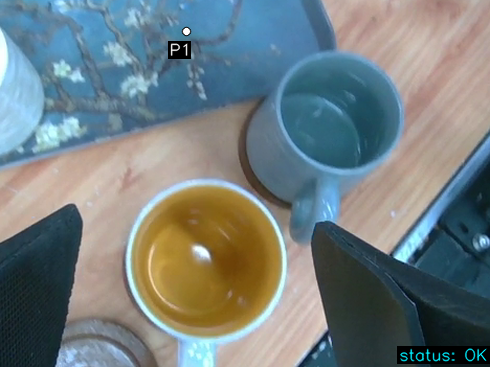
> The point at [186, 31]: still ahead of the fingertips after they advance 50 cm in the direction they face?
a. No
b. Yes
a
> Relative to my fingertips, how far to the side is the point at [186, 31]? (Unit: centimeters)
Left: 1.5 cm
